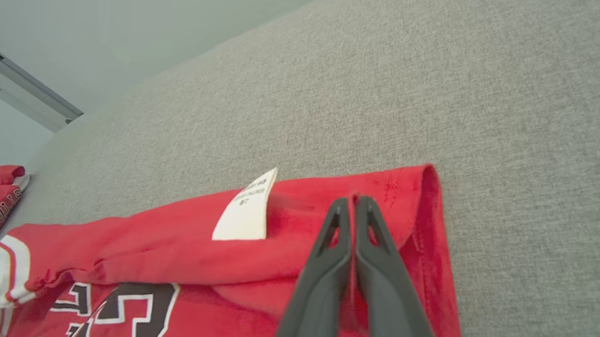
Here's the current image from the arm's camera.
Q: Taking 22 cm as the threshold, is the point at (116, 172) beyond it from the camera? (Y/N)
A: Y
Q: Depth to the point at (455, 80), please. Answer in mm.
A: 180 mm
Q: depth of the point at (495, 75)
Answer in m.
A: 0.168 m
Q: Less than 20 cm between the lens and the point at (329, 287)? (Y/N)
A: Y
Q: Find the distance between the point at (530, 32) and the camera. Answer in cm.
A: 17.3 cm
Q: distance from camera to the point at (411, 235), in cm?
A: 13.0 cm
